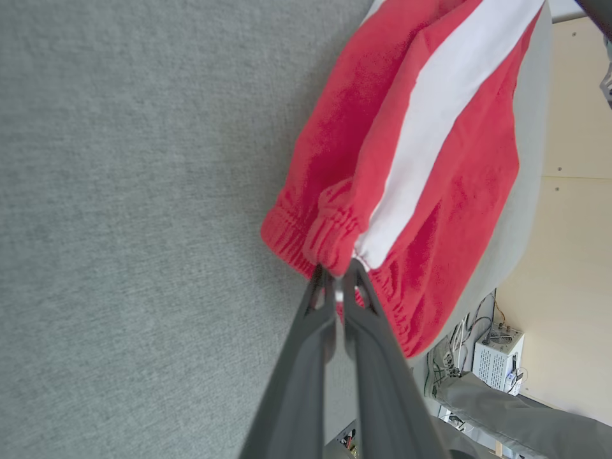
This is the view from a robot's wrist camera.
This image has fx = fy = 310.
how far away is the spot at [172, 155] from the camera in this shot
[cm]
13.5 centimeters
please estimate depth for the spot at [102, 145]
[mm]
121 millimeters
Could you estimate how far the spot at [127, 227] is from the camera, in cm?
12.9 centimeters
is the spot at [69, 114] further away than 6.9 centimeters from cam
yes
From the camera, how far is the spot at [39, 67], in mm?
107 millimeters
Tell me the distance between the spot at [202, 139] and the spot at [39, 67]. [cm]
5.8 centimeters
